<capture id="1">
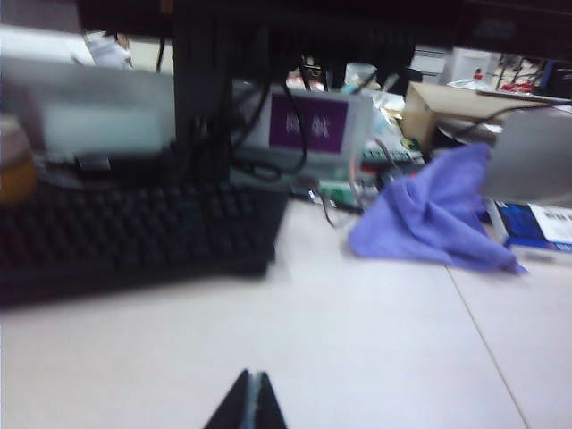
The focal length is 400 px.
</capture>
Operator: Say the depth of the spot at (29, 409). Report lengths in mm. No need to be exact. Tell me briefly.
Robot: The camera is 307 mm from the spot at (29, 409).
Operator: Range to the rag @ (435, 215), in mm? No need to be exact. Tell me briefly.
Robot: About 565 mm.
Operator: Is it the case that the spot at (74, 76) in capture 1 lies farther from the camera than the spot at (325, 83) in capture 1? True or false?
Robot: False
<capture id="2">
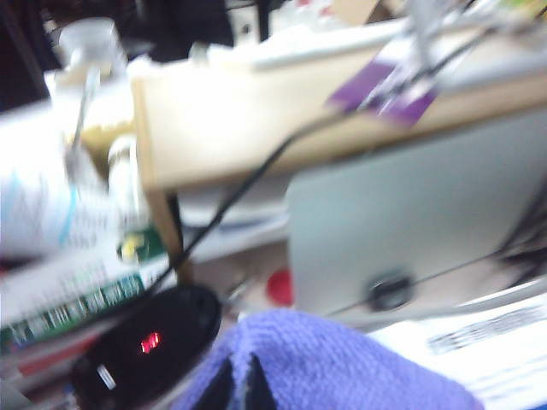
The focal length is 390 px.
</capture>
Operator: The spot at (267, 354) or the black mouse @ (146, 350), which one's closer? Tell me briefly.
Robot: Closer: the spot at (267, 354)
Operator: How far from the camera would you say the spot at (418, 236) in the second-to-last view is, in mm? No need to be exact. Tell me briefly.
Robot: It's about 557 mm away.
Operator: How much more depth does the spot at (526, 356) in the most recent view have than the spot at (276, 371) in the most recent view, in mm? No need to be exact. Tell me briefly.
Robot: 172 mm behind.
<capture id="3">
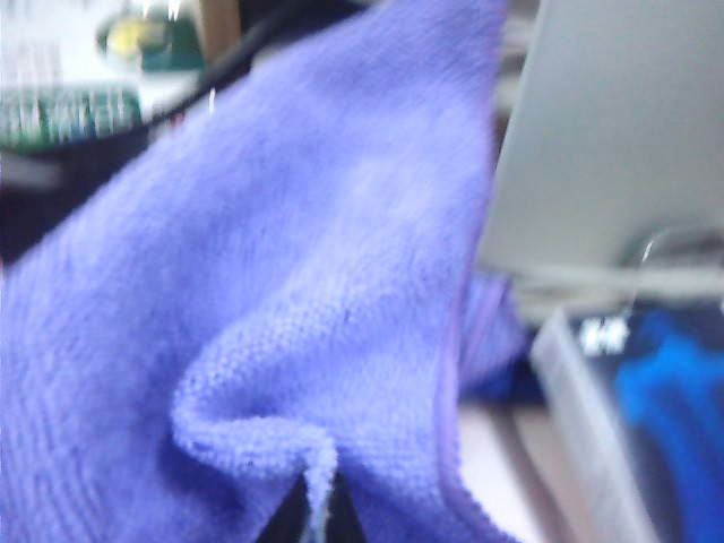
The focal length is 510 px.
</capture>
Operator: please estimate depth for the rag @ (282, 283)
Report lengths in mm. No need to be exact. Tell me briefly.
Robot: 122 mm, roughly.
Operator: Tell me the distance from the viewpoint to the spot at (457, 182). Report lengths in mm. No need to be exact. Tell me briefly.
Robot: Around 143 mm.
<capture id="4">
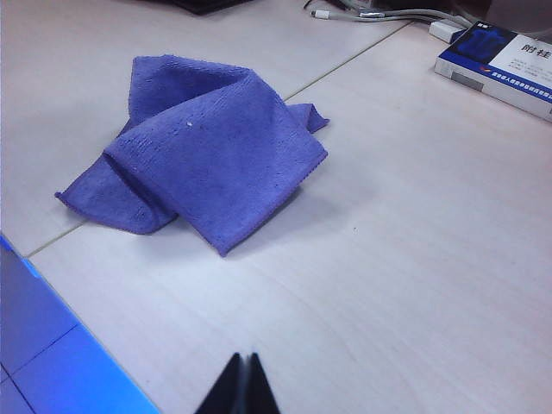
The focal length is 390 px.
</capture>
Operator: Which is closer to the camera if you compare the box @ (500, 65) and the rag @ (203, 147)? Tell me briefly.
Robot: Looks like the rag.
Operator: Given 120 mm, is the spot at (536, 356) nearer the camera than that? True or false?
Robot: False
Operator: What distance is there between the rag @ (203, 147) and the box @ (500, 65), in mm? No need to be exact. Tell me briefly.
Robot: approx 372 mm
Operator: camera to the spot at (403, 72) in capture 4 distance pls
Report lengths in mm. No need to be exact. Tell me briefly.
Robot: About 487 mm.
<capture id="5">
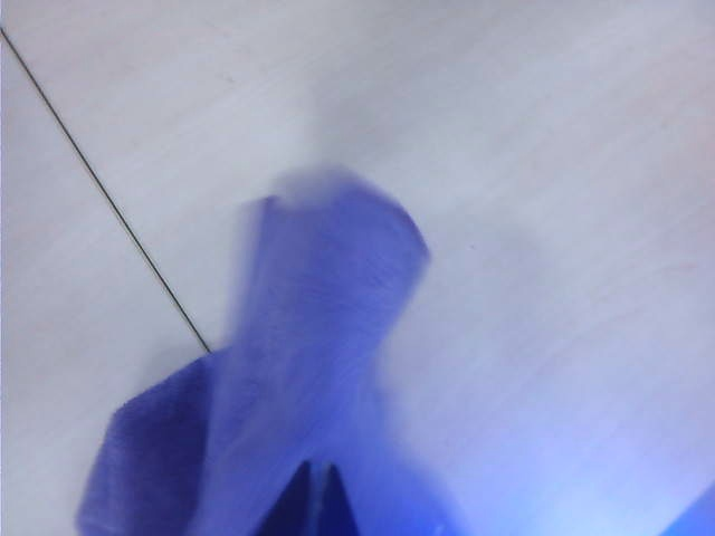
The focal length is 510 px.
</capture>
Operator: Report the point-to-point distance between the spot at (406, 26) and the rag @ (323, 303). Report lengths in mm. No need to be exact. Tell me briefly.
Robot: They're about 201 mm apart.
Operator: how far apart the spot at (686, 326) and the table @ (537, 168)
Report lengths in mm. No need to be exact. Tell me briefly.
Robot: ~130 mm
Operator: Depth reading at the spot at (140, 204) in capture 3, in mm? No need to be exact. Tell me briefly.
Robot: Roughly 106 mm from the viewpoint.
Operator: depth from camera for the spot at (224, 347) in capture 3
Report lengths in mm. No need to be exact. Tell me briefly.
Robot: The spot at (224, 347) in capture 3 sits about 108 mm away.
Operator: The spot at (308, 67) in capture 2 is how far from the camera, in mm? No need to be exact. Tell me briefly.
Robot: 397 mm, roughly.
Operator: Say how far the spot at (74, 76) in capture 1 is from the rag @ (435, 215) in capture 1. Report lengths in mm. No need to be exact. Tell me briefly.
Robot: Approximately 544 mm.
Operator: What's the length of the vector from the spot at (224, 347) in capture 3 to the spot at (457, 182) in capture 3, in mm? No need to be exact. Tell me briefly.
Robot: They're about 77 mm apart.
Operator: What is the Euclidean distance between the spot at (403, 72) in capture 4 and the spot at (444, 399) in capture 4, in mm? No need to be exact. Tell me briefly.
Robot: Around 384 mm, point to point.
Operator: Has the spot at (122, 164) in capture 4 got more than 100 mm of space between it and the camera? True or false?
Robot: True
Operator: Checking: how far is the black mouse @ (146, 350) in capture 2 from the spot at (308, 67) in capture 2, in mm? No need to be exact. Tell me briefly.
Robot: They're about 299 mm apart.
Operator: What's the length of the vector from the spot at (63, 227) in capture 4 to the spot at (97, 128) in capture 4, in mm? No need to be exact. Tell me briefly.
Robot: Roughly 128 mm in a straight line.
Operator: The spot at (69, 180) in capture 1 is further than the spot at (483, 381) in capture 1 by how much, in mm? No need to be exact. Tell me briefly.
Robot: by 206 mm
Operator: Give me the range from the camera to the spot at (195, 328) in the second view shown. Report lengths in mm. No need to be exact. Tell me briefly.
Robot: Roughly 285 mm from the viewpoint.
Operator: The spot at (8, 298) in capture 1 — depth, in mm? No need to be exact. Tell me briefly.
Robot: It's 372 mm away.
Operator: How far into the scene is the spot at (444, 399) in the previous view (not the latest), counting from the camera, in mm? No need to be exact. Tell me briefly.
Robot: Close to 229 mm.
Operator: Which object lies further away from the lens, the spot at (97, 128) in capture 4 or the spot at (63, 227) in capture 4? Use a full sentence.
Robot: The spot at (97, 128) in capture 4 is the more distant one.
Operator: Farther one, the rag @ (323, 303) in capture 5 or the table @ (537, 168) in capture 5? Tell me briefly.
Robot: The table lies farther out.
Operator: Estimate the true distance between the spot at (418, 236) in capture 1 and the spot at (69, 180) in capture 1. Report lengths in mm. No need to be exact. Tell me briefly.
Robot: 496 mm or so.
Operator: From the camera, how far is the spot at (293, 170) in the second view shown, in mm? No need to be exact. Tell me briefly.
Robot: 297 mm or so.
